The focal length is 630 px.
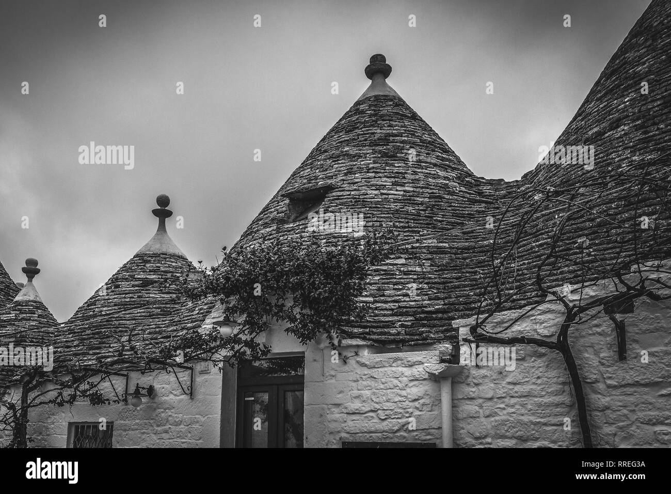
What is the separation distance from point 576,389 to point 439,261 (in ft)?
8.20

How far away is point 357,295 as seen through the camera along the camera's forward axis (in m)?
6.42

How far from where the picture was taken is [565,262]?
596cm

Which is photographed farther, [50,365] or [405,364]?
[50,365]

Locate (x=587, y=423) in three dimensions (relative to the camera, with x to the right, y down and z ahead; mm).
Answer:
(2027, 1417, 5047)

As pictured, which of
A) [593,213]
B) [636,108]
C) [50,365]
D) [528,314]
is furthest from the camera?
[50,365]

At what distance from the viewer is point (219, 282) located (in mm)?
6793

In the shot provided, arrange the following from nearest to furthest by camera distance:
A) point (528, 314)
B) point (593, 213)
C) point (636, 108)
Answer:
point (593, 213) → point (528, 314) → point (636, 108)

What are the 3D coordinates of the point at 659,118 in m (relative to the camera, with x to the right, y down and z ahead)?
(3.41, -1.35, 6.60)

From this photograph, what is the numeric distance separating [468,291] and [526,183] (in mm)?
2522

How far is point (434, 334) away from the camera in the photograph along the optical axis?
6199 mm

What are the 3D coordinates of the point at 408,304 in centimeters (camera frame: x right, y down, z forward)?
(77, 61, 668)

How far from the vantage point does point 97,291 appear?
1084cm

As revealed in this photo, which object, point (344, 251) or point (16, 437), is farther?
point (16, 437)

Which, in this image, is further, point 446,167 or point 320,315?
point 446,167

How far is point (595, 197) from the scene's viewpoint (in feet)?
19.8

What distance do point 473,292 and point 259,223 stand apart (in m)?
3.46

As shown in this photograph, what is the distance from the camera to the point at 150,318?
945cm

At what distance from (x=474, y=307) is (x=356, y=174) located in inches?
121

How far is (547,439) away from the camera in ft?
17.3

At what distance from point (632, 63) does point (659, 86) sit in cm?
79

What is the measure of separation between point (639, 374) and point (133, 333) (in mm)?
6554
